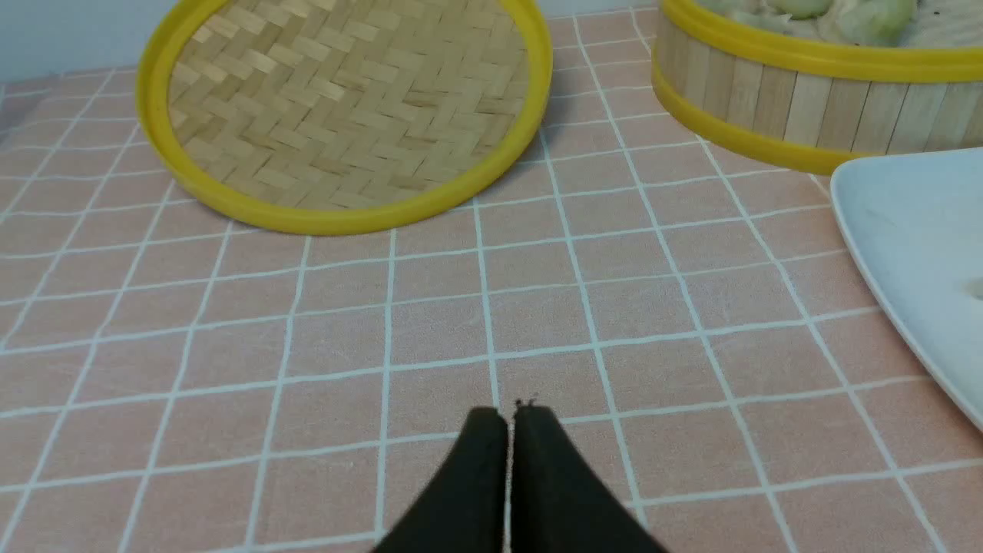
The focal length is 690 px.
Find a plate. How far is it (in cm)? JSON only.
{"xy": [915, 254], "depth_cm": 33.4}
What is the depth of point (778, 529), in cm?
24.4
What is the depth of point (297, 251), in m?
0.381
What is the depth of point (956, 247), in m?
0.336
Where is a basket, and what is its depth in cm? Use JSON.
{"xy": [805, 104], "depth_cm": 37.6}
